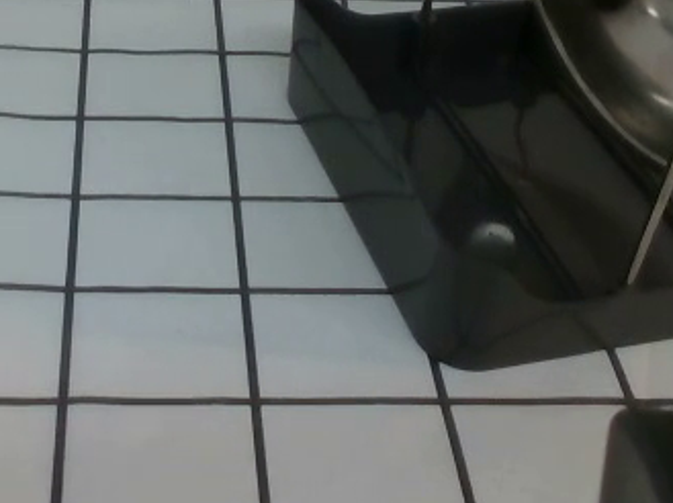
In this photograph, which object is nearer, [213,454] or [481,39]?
[213,454]

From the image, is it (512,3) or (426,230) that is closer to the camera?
(426,230)

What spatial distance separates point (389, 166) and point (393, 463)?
8.7 cm

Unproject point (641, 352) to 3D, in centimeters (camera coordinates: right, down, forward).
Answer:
(8.5, 2.8, 36.1)

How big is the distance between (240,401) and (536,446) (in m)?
0.078

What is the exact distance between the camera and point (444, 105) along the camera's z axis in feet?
1.484

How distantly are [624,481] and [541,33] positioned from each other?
0.375 metres

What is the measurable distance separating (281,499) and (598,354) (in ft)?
0.346

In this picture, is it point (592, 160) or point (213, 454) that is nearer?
point (213, 454)

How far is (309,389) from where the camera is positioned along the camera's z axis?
1.108 ft

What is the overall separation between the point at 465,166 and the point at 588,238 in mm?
49

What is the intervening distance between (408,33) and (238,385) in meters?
0.173

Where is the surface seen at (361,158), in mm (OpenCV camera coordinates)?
(8, -29, 379)

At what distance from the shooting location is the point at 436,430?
13.08 inches

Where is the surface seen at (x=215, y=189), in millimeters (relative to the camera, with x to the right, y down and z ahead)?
(-39, -20, 397)

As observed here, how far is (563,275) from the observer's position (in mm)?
390

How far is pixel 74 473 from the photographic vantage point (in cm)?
30.7

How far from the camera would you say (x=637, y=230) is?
410mm

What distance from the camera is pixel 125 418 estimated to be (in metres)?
0.322

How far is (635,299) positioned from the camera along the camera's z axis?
351 mm

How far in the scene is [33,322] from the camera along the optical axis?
343 millimetres
